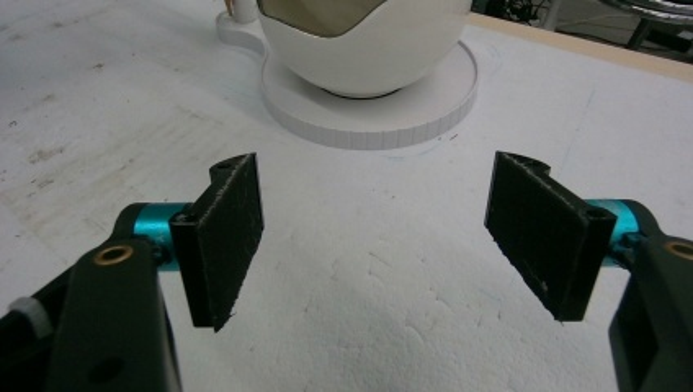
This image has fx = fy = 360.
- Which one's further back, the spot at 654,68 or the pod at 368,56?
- The spot at 654,68.
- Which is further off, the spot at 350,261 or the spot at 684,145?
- The spot at 684,145 is the more distant one.
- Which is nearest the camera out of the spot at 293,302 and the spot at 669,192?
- The closer one is the spot at 293,302.
